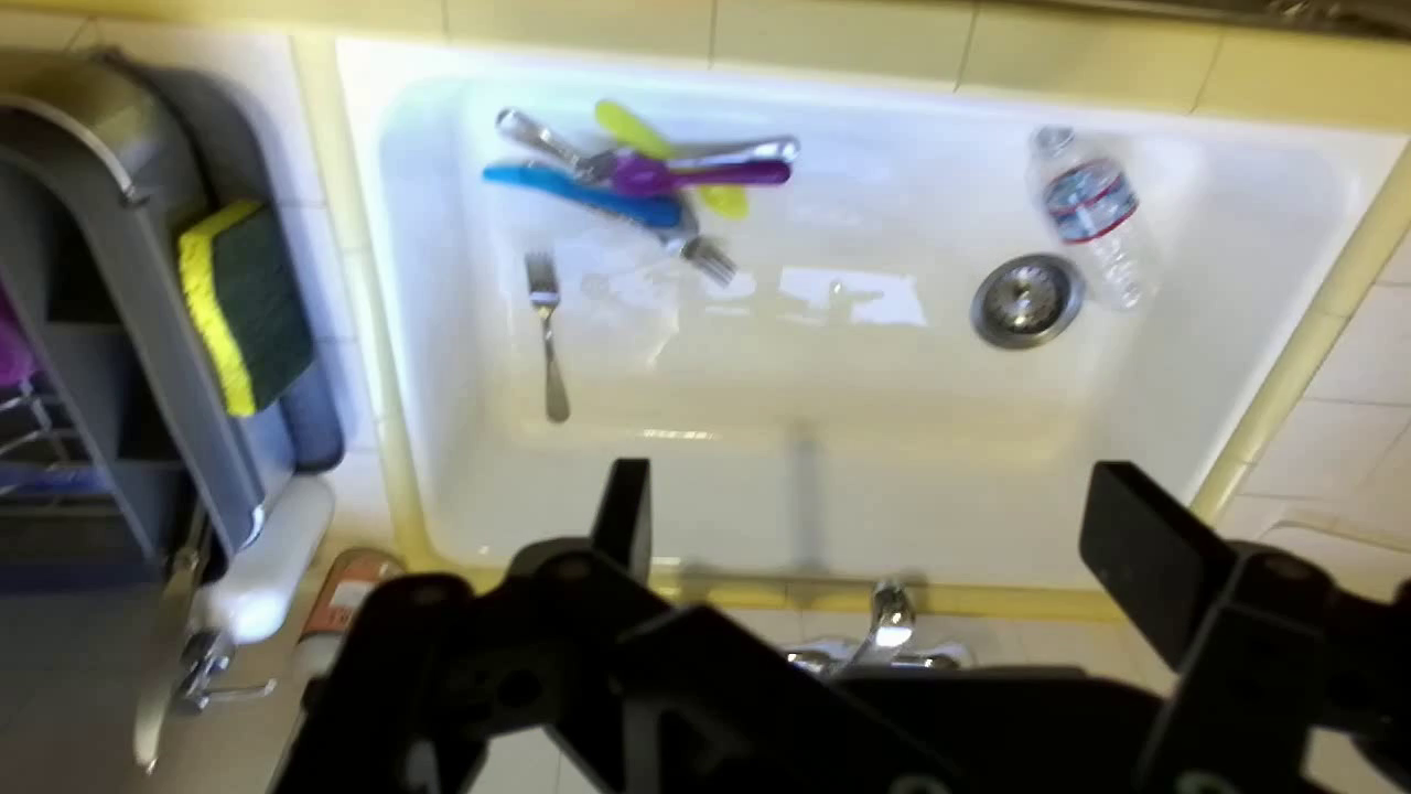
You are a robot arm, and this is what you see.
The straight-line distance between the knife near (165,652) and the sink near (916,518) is 656 millimetres.
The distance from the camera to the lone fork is 797 millimetres.
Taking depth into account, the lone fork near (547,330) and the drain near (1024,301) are 477 millimetres apart.
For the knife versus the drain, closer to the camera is the knife.
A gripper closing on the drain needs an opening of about 111 millimetres.
